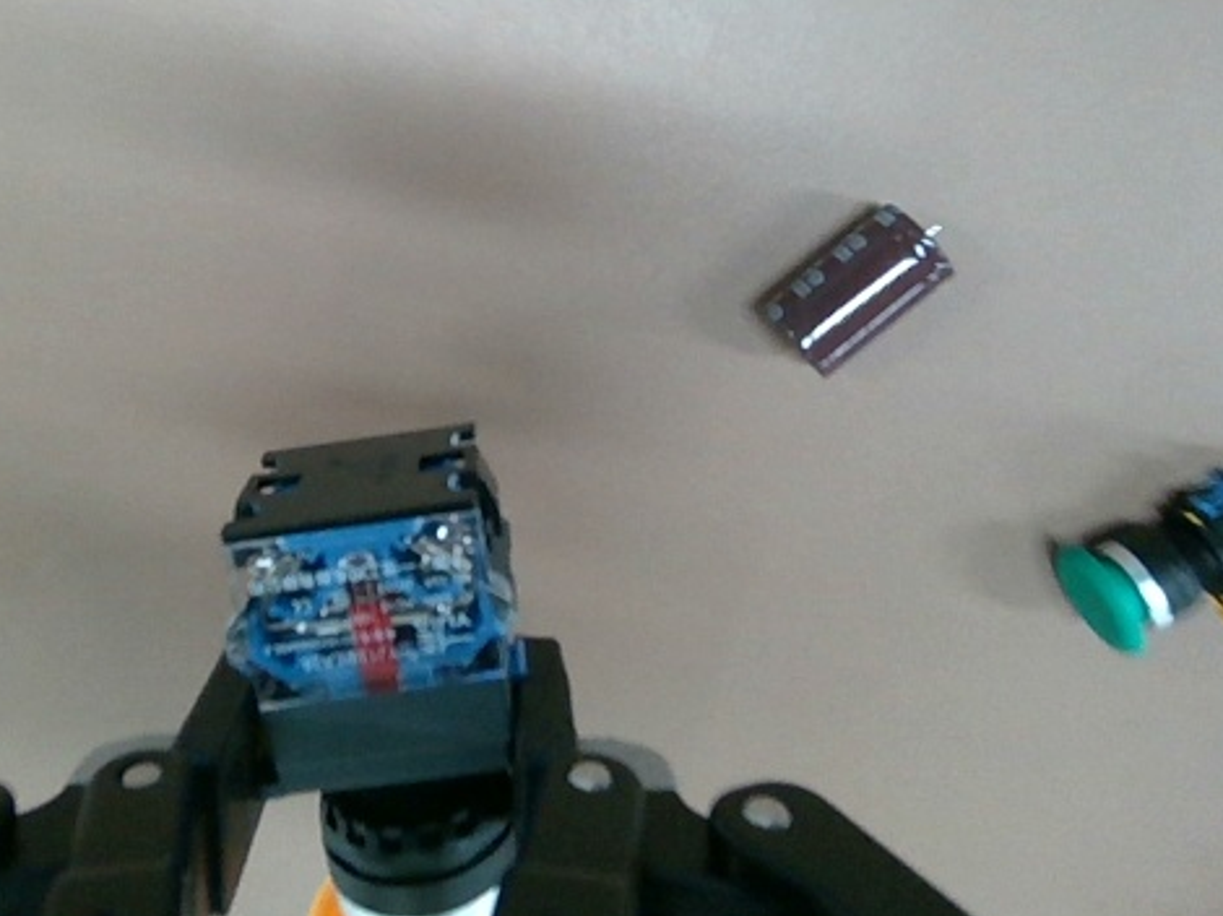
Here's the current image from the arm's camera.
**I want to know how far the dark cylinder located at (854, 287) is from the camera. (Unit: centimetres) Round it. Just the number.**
31

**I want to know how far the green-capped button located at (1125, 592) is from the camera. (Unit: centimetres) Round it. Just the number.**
33

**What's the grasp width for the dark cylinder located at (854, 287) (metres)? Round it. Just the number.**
0.03

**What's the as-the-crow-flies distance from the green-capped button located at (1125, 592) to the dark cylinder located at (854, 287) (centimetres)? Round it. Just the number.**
14

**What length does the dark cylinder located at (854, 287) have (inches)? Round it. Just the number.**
2

